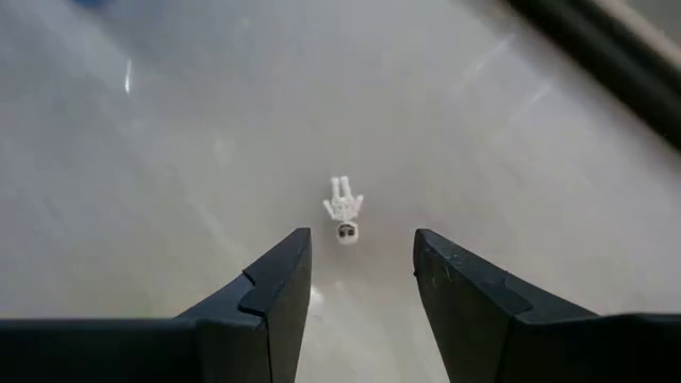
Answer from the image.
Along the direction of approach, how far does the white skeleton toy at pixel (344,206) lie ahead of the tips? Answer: 7.5 centimetres
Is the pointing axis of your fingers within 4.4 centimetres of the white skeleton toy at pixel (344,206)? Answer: Yes
